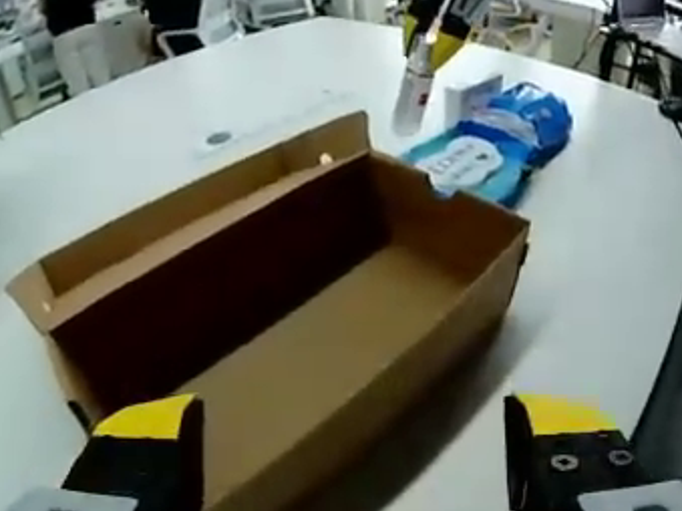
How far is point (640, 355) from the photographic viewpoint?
27.2cm

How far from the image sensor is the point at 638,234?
1.220 ft

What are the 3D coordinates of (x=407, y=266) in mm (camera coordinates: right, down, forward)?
(57, 10, 367)

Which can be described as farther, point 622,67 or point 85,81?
point 85,81

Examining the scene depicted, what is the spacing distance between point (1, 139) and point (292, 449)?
1.02 meters

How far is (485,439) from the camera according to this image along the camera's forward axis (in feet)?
0.81

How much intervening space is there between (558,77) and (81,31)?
272.0cm

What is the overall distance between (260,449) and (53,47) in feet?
9.81

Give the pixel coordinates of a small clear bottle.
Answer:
(415, 97)

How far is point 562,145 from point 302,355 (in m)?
0.45

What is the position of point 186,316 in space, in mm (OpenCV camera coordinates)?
(-109, 45, 285)

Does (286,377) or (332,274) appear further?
(332,274)

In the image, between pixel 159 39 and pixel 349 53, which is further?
pixel 159 39

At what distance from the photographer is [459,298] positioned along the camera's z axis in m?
0.22

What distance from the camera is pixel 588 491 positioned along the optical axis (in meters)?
0.06

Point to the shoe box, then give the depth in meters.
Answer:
(302, 308), 0.340 meters

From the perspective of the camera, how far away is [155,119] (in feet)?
2.20

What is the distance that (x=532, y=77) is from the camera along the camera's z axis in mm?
719

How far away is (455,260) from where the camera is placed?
338 mm
